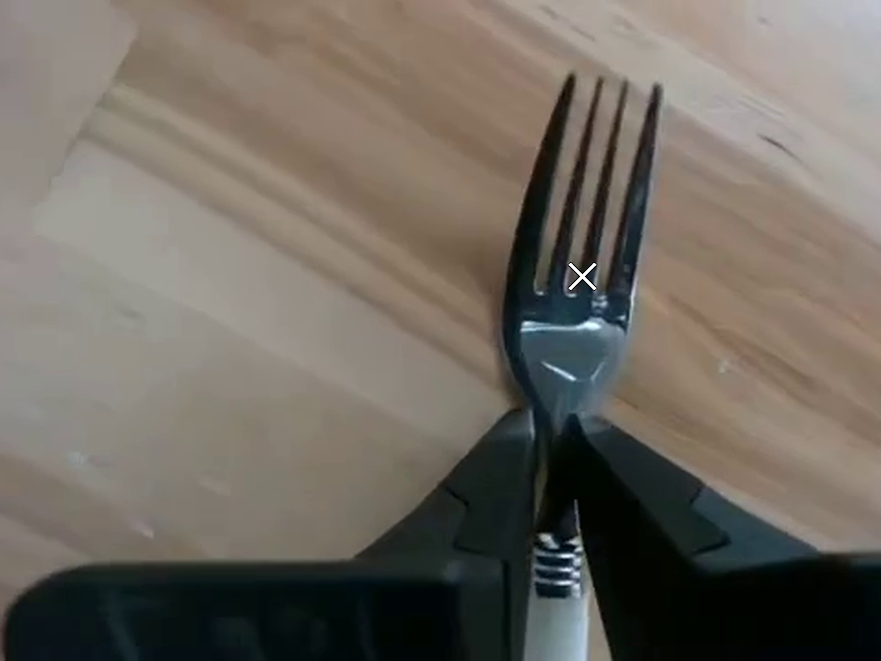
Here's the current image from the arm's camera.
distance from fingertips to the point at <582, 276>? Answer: 0.029 m
